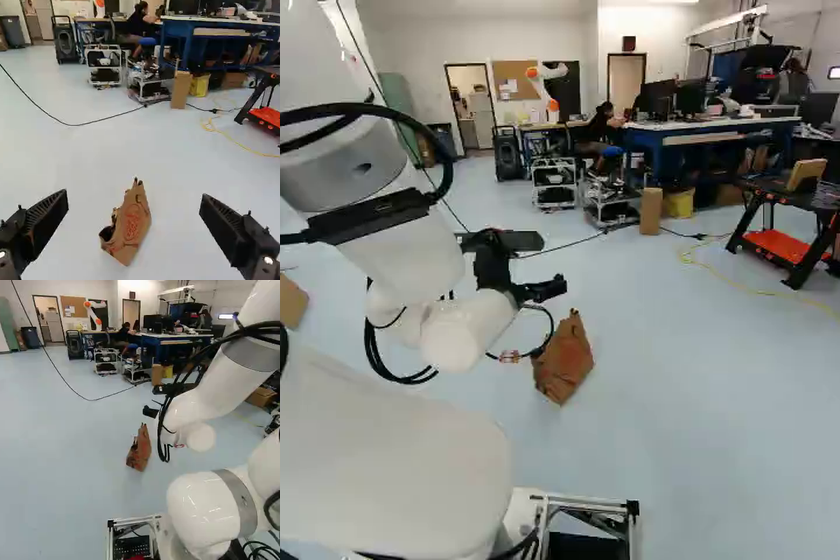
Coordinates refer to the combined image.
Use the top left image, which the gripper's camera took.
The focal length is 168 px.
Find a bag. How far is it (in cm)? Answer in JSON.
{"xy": [128, 223], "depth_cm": 81.8}
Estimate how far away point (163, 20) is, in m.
2.326
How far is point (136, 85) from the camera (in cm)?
253.6
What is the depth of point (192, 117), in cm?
211.9
